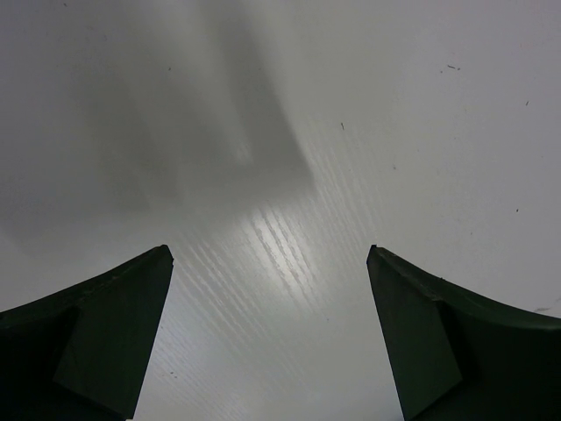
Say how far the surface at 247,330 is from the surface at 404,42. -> Estimated: 18.4 cm.
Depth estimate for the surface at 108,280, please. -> The camera is 10.4 cm from the surface at 108,280.
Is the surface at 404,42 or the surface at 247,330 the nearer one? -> Going with the surface at 404,42.
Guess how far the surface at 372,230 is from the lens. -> Approximately 21.1 cm.
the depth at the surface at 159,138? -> 16.0 cm.
